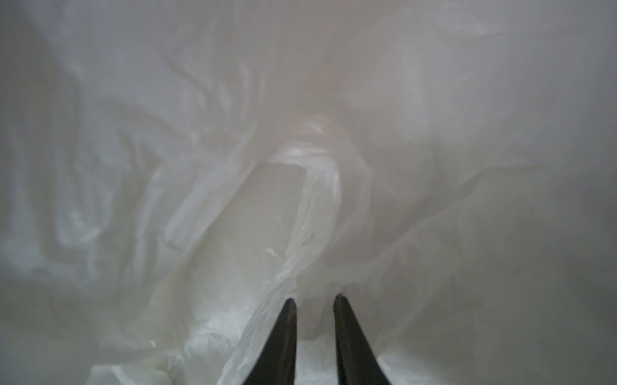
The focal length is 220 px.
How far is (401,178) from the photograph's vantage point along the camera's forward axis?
0.10 m

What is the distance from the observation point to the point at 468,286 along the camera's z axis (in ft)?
0.32

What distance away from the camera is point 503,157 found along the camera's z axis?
9.5cm

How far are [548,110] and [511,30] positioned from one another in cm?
3.6

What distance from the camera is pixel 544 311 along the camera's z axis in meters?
0.09

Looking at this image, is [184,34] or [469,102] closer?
[469,102]

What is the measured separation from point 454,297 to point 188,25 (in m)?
0.20

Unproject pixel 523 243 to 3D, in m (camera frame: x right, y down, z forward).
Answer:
(0.088, 0.023, 0.092)

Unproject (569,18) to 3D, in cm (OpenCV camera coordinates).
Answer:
(10.5, -6.5, 8.9)

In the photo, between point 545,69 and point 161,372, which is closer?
point 545,69

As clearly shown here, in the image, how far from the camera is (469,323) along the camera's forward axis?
97mm

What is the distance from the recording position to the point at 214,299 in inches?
4.95

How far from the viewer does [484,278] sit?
0.10 m

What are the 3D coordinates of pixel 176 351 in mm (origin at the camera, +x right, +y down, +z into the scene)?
(-85, 93, 130)

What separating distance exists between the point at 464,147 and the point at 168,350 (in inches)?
7.71

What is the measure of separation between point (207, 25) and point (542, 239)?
0.20 metres

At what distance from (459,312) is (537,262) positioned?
0.04 meters

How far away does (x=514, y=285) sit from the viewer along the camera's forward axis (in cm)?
9.3

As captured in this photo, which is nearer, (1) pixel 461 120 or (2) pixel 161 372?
(1) pixel 461 120

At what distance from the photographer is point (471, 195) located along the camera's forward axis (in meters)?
0.10

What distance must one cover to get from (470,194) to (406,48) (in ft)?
0.23
